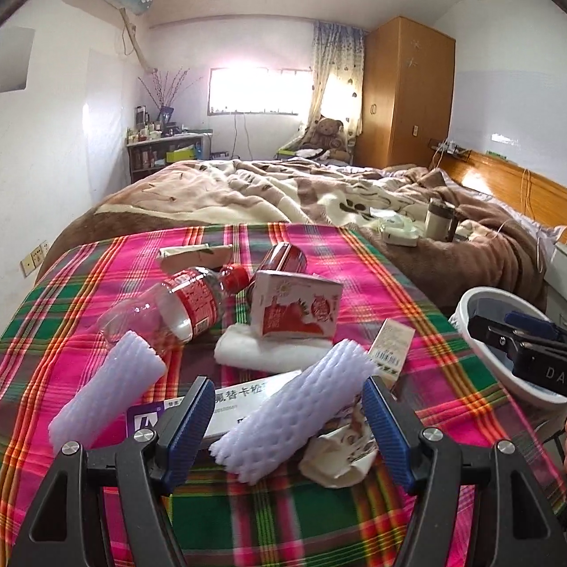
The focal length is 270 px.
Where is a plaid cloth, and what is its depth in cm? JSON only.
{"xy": [284, 522], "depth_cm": 12.4}
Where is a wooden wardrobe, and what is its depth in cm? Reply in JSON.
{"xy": [385, 142], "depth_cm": 177.3}
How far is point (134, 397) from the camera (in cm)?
15.4
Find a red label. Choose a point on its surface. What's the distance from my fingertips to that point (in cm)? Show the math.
Where the fingertips would meet: pixel (290, 381), depth ≈ 13.1 cm
Red label: pixel (194, 293), depth ≈ 21.8 cm
Forward = object depth − fingertip depth = 21.8 − 13.1 = 8.7 cm
Right of the fingertips ≈ -8.1 cm
Down from the fingertips ≈ -4.9 cm
Straight-line distance = √(forward² + right² + down²) = √(8.7² + (-8.1)² + (-4.9)²) = 12.9 cm
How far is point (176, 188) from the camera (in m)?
0.81
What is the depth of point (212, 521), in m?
0.12
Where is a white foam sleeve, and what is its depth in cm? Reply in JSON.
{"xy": [282, 425], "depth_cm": 14.2}
